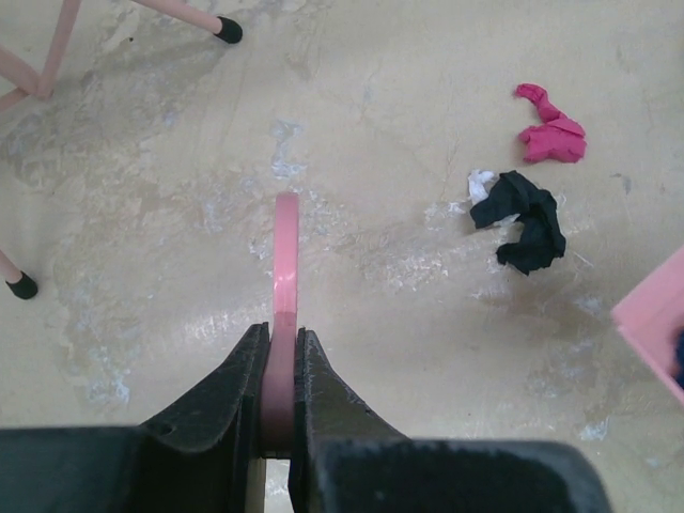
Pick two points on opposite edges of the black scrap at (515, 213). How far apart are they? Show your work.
True size: about 8.1 cm
Opposite edges: (495, 183), (549, 265)
Size in pixels = sqrt((549 - 495)^2 + (265 - 183)^2) = 98 px
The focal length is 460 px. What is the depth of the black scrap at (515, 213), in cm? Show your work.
Distance from the camera = focal length * true size / size in pixels = 460 * 8.1 / 98 = 38.0 cm
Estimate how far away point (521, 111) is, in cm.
40.3
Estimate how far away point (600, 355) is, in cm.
37.5
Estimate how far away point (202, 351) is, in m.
0.412
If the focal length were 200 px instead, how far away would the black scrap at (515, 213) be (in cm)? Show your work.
Distance from the camera = focal length * true size / size in pixels = 200 * 8.1 / 98 = 16.5 cm
